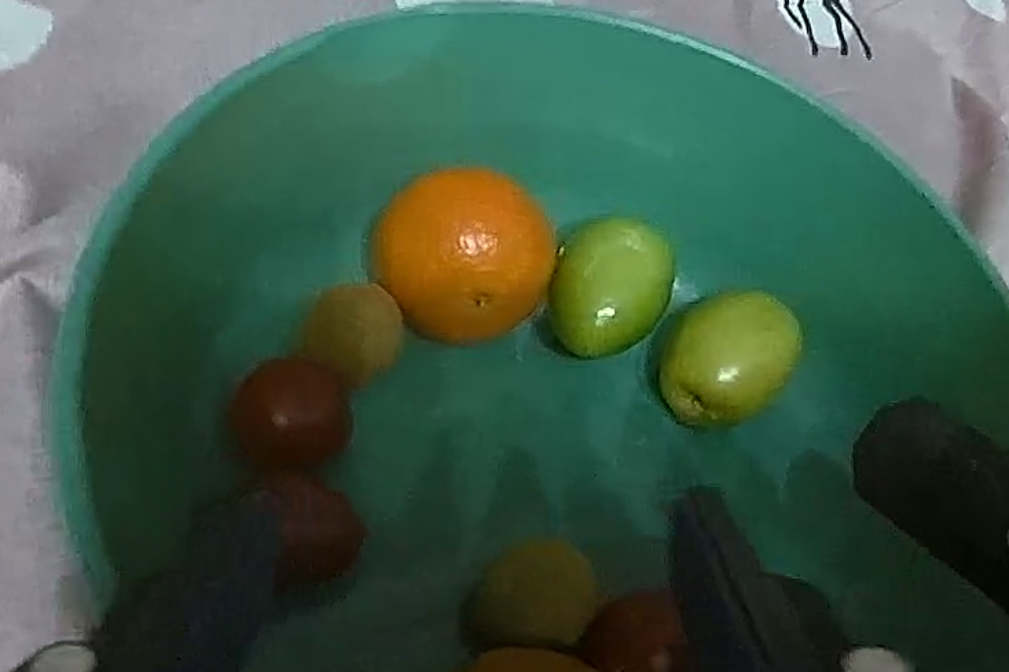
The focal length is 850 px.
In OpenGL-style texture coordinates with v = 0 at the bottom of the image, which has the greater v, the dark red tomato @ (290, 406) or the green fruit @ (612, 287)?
The green fruit
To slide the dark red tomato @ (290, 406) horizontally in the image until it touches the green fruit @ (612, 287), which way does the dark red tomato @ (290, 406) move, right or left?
Right
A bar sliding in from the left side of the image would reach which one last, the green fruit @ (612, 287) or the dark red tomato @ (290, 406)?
The green fruit
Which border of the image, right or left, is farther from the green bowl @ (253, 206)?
Right
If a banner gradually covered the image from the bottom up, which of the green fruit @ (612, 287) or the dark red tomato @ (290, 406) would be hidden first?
The dark red tomato
